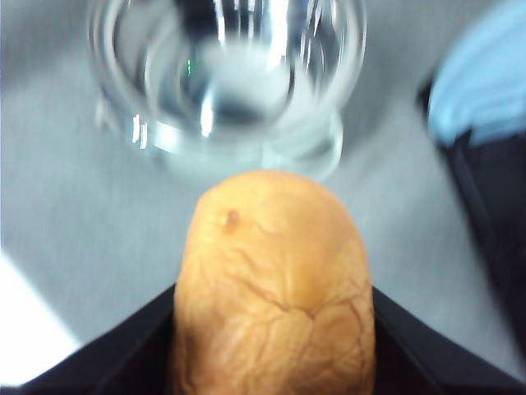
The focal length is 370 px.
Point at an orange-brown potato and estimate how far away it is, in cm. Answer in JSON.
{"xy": [274, 317], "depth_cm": 8.3}
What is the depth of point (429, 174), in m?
0.442
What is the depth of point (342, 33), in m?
0.333
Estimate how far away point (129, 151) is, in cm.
43.2
